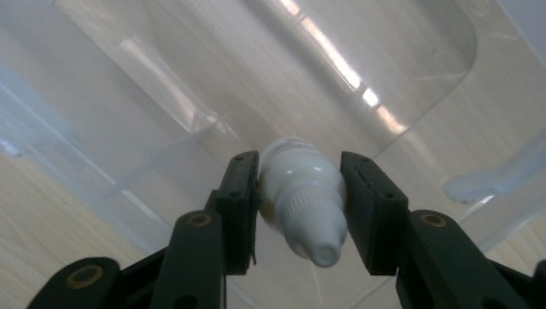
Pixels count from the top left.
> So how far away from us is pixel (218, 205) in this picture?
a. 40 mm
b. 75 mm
b.
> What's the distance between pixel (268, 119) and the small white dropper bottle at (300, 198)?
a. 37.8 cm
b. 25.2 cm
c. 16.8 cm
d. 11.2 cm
d.
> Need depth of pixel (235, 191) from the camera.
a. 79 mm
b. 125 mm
a.
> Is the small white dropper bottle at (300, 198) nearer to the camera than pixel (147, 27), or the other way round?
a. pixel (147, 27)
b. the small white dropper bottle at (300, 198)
b.
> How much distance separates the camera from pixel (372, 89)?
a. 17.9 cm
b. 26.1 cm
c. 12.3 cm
a.
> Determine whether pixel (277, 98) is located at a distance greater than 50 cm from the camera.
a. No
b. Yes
a.
